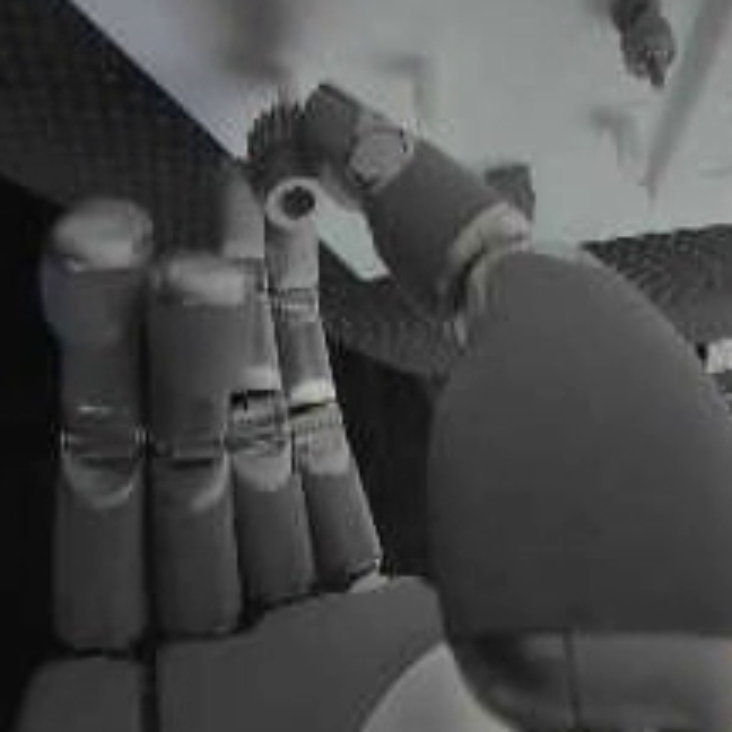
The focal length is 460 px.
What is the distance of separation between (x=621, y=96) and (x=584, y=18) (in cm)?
3.6

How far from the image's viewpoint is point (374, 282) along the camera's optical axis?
0.302 metres

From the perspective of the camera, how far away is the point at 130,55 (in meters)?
0.109

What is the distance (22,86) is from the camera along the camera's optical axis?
0.114 meters

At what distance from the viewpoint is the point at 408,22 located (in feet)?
0.345

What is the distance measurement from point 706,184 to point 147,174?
9.64 inches

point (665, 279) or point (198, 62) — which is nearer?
point (198, 62)

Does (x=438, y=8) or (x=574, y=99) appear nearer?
(x=438, y=8)

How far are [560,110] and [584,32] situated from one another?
3.3 cm

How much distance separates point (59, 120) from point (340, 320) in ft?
0.893

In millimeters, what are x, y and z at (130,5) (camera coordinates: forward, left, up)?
(93, 62, 73)

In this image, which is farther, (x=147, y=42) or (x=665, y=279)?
(x=665, y=279)

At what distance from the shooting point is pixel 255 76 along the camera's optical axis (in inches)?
4.81

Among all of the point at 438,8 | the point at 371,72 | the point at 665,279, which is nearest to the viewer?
the point at 438,8

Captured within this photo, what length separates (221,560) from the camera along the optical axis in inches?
3.16

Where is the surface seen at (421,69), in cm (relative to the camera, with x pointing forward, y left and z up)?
(12.2, -1.6, 7.0)

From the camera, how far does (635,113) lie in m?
0.131

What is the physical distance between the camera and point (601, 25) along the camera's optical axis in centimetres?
9.9

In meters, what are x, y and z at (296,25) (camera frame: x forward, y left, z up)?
(0.106, 0.019, 0.071)

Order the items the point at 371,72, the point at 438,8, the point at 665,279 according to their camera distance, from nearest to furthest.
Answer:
the point at 438,8
the point at 371,72
the point at 665,279

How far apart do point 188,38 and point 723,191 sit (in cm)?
22.4

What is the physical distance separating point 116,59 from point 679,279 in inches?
14.37

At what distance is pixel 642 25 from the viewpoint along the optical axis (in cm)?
8.6
